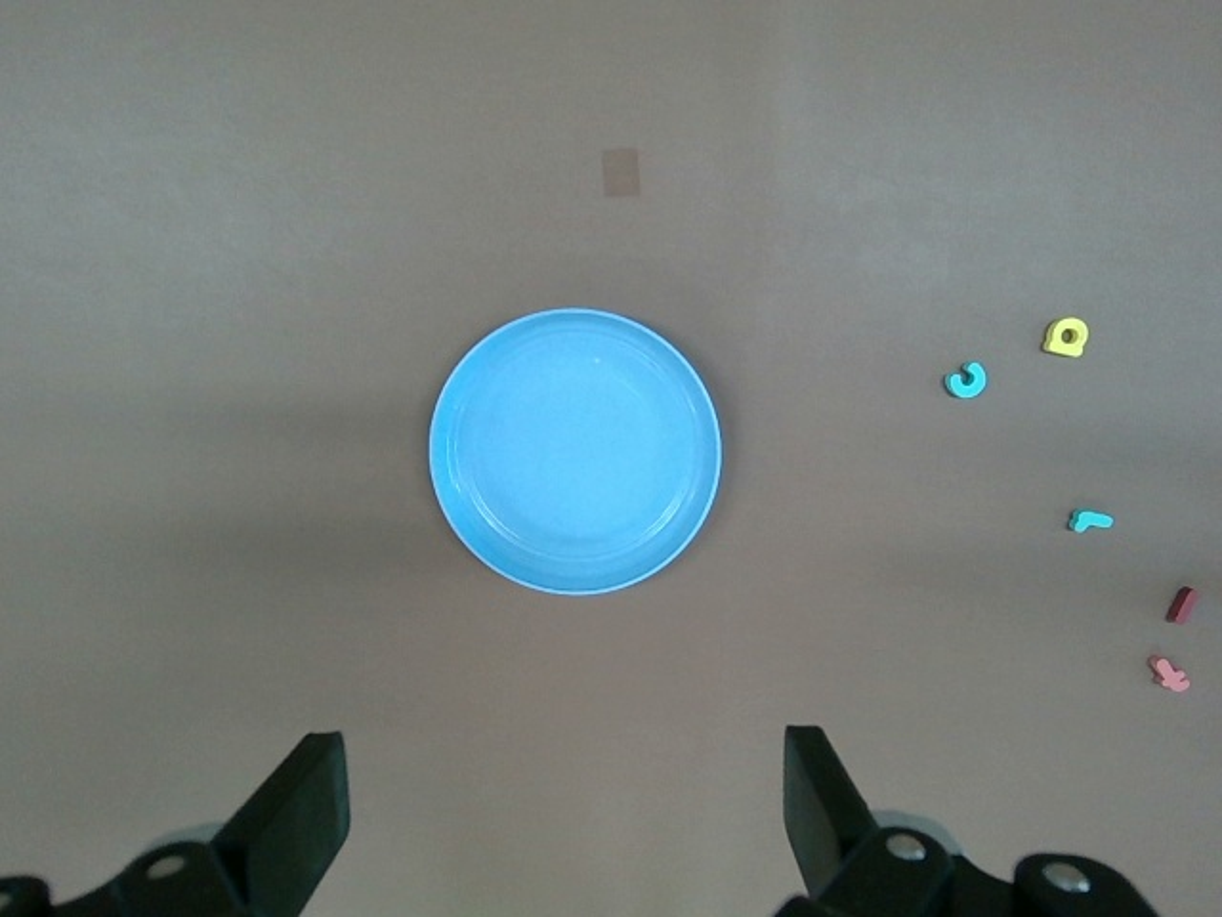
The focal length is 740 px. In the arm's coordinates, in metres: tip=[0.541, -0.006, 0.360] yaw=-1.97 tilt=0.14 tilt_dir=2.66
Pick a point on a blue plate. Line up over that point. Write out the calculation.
Blue plate: pixel (575, 438)
Where the gripper would land: (608, 436)
Error right in the picture ~ -0.023 m
Error up in the picture ~ 0.000 m
Picture right, in the arm's axes = (cos(yaw), sin(yaw)) = (cos(-1.97), sin(-1.97)) = (-0.389, -0.921)
Picture up, in the arm's axes = (-sin(yaw), cos(yaw)) = (0.921, -0.389)
Move = error right * picture right + error up * picture up = -0.023 * (-0.389, -0.921) + 0.000 * (0.921, -0.389) = (0.009, 0.021) m
New position = tip + move = (0.541, -0.006) + (0.009, 0.021) = (0.550, 0.015) m
Distance to move = sqrt(0.009**2 + 0.021**2) = 0.023 m
Lined up already (within 0.02 m)? 0.023 >= 0.02, so no
